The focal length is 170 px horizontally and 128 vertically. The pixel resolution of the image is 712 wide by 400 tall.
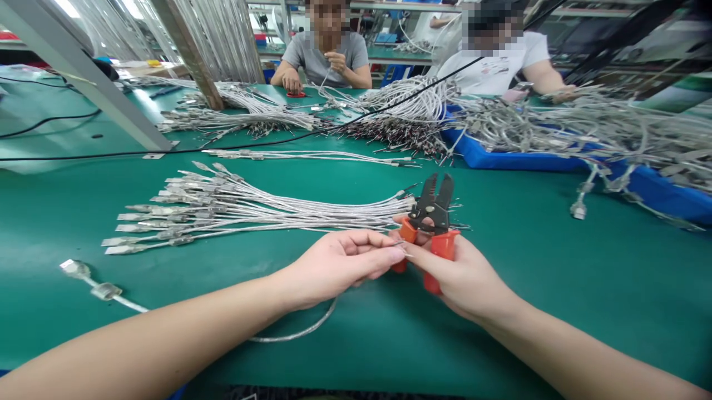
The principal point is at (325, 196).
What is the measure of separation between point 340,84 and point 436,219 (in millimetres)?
1149

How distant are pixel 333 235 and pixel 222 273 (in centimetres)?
19.7

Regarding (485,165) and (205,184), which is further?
(485,165)

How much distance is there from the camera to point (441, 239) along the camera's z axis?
16.9 cm

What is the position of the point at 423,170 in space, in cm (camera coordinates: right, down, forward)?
(24.1, -8.6, 42.6)

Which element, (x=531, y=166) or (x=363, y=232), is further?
(x=531, y=166)

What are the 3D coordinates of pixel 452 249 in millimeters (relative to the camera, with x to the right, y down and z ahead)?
(125, 69, 169)

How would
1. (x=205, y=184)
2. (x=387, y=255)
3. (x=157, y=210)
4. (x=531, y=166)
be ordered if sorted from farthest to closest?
(x=531, y=166) > (x=205, y=184) > (x=157, y=210) > (x=387, y=255)

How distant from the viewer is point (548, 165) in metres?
0.389

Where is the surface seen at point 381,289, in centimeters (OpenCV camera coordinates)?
(7.5, 16.4, 22.9)

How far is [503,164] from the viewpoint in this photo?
40.6 centimetres

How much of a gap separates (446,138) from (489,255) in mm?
428

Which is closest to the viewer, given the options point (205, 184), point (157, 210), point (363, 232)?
point (363, 232)

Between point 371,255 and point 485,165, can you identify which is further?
point 485,165

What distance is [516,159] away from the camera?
1.297 feet

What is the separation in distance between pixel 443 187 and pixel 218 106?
0.795 metres

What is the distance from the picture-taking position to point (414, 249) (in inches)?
7.13

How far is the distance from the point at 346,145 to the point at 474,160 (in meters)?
0.327

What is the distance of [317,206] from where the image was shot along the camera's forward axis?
0.315 meters

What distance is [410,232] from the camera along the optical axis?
0.199 metres

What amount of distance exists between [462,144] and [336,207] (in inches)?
17.42

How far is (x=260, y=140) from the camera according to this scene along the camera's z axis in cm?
49.9

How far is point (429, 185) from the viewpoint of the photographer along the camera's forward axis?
0.181m
